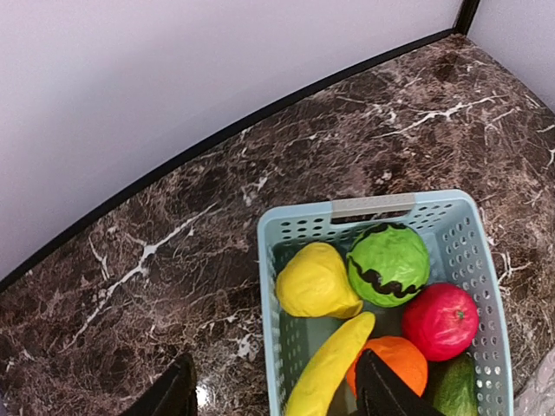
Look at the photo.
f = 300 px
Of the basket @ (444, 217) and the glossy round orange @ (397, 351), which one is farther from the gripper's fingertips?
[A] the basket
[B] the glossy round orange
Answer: A
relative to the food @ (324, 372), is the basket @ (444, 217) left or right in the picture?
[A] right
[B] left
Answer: A
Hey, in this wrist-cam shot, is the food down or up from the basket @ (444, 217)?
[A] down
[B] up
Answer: A
